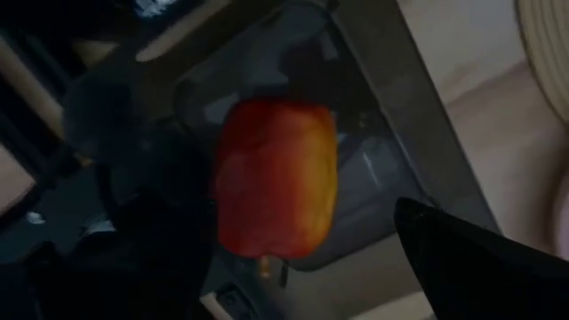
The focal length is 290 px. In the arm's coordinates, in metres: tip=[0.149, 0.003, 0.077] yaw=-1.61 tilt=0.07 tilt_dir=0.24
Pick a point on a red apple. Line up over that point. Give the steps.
Red apple: at (276, 178)
Where the gripper would land: (308, 183)
Offset right in the image ≈ -0.016 m
Offset up in the image ≈ 0.003 m
Image right, in the arm's axes = (cos(yaw), sin(yaw)) = (cos(-1.61), sin(-1.61)) = (-0.039, -0.999)
Image up, in the arm's axes = (-sin(yaw), cos(yaw)) = (0.999, -0.039)
Move = offset right * image right + offset up * image up = -0.016 * (-0.039, -0.999) + 0.003 * (0.999, -0.039) = (0.004, 0.016) m
Target = tip + move = (0.149, 0.003) + (0.004, 0.016) = (0.153, 0.019) m
Length of the move = sqrt(0.004^2 + 0.016^2) = 0.016 m
Lined up already (within 0.02 m)? 0.016 < 0.02, so yes
